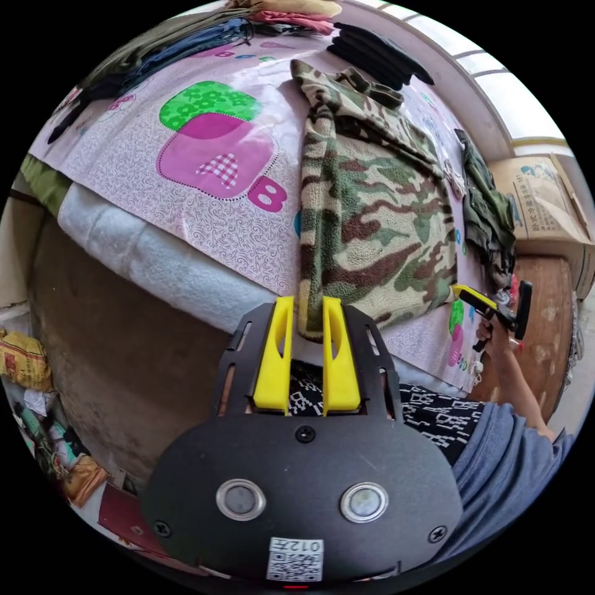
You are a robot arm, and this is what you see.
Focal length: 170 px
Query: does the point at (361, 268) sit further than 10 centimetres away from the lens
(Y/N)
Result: Y
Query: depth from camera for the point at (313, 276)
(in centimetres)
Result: About 18.2 centimetres
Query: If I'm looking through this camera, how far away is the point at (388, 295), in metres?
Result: About 0.242 metres
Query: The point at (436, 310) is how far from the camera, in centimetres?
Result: About 32.8 centimetres
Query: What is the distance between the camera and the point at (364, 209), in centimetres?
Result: About 21.5 centimetres
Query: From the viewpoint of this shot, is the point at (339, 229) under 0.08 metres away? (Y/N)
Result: N
